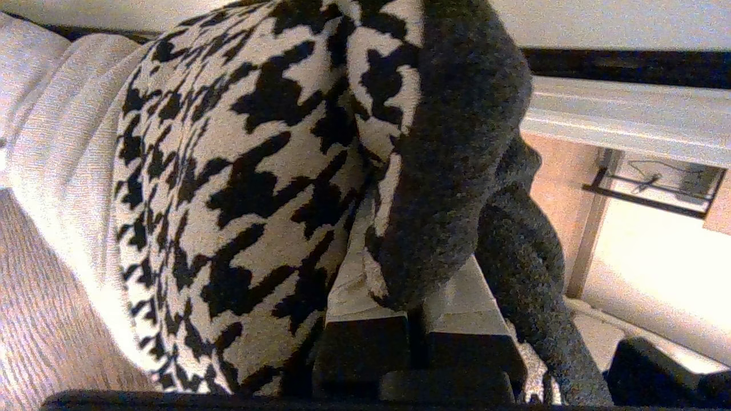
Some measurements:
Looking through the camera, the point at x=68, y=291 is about 0.36 m away.
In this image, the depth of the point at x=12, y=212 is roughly 0.32 m.
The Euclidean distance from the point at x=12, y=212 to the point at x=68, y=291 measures 0.09 m.
